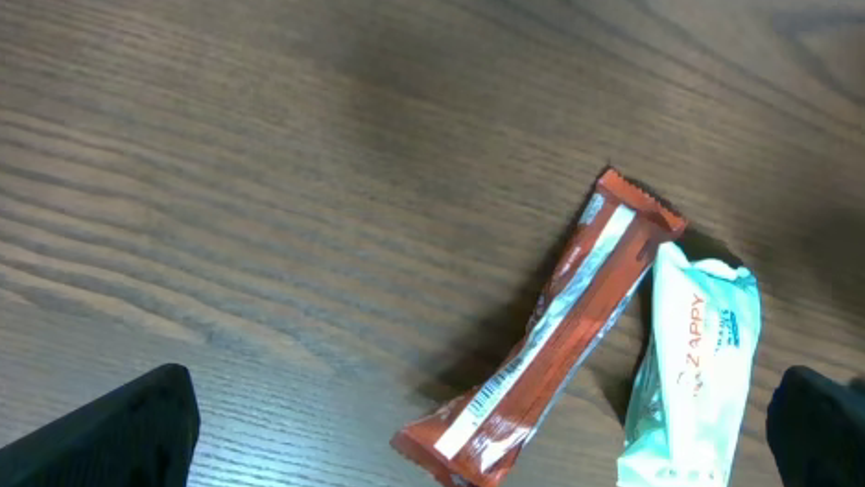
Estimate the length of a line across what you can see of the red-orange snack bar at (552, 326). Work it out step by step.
Actual span ~ 17.2 cm
Opposite edges: (437, 478), (652, 196)
Apparent span = sqrt((652 - 437)**2 + (478 - 196)**2) = 355 px
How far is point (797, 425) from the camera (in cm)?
8.7
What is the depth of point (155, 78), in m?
0.287
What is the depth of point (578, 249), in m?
0.298
